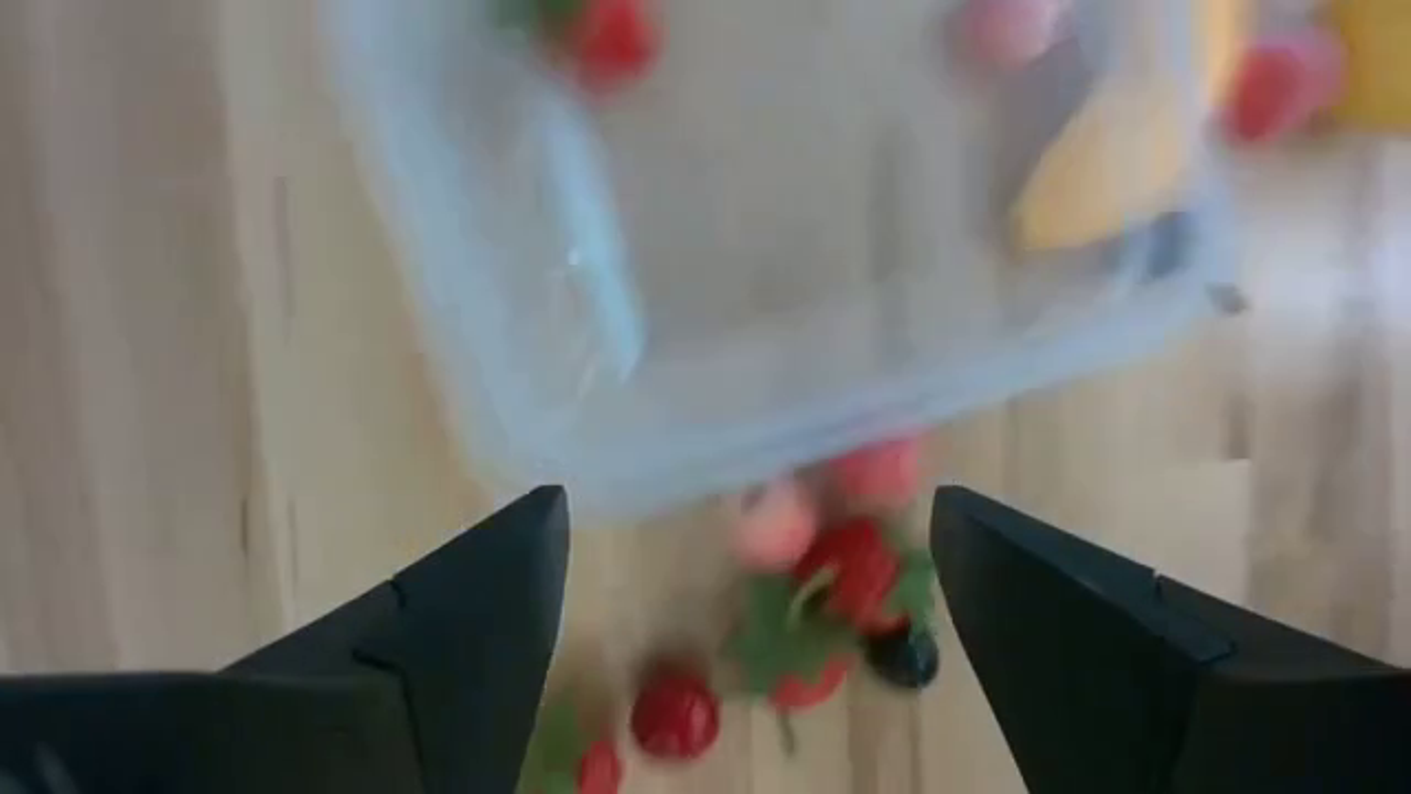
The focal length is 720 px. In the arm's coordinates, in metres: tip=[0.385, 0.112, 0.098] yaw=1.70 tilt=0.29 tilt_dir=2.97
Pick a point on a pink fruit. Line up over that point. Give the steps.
Pink fruit: at (777, 514)
Where the gripper would land: (706, 430)
Offset right in the image ≈ 0.017 m
Offset up in the image ≈ -0.021 m
Image right, in the arm's axes = (cos(yaw), sin(yaw)) = (cos(1.70), sin(1.70)) = (-0.129, 0.992)
Image up, in the arm's axes = (-sin(yaw), cos(yaw)) = (-0.992, -0.129)
Move = offset right · image right + offset up · image up = 0.017 · (-0.129, 0.992) + (-0.021) · (-0.992, -0.129) = (0.019, 0.020) m
Target = tip + move = (0.385, 0.112) + (0.019, 0.020) = (0.404, 0.132) m
Distance to move = √(0.019² + 0.020²) = 0.028 m
Lined up already (within 0.02 m)? 0.028 ≥ 0.02, so no
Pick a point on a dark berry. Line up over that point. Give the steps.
Dark berry: at (905, 653)
Where the gripper would land: (706, 430)
Offset right in the image ≈ 0.057 m
Offset up in the image ≈ -0.065 m
Image right, in the arm's axes = (cos(yaw), sin(yaw)) = (cos(1.70), sin(1.70)) = (-0.129, 0.992)
Image up, in the arm's axes = (-sin(yaw), cos(yaw)) = (-0.992, -0.129)
Move = offset right · image right + offset up · image up = 0.057 · (-0.129, 0.992) + (-0.065) · (-0.992, -0.129) = (0.057, 0.065) m
Target = tip + move = (0.385, 0.112) + (0.057, 0.065) = (0.442, 0.177) m
Distance to move = √(0.057² + 0.065²) = 0.086 m
Lined up already (within 0.02 m)? 0.086 ≥ 0.02, so no
